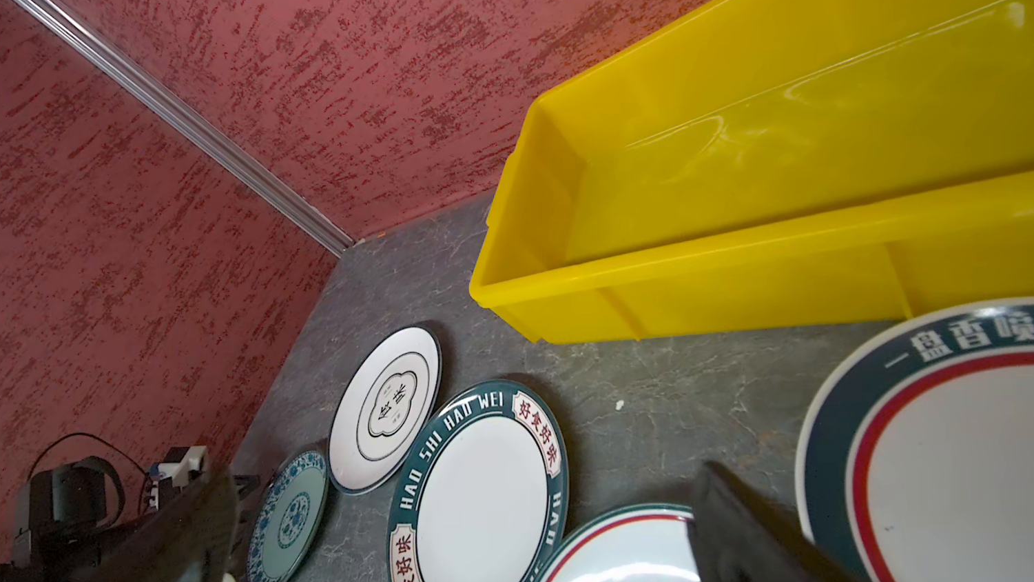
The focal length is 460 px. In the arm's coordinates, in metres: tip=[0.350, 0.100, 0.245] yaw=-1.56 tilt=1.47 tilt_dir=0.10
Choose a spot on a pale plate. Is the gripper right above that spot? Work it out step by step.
Pale plate: pixel (963, 492)
Where the gripper would land: below the image
Offset right in the image: about 0.096 m
Offset up in the image: about 0.059 m
Image right, in the arm's axes = (cos(yaw), sin(yaw)) = (cos(-1.56), sin(-1.56)) = (0.011, -1.000)
Image up, in the arm's axes = (-sin(yaw), cos(yaw)) = (1.000, 0.011)
Move = offset right * image right + offset up * image up = 0.096 * (0.011, -1.000) + 0.059 * (1.000, 0.011) = (0.060, -0.095) m
New position = tip + move = (0.350, 0.100) + (0.060, -0.095) = (0.410, 0.005) m
Length of the move = sqrt(0.060^2 + (-0.095)^2) = 0.112 m
Lined up (within 0.02 m)? 0.112 >= 0.02, so no
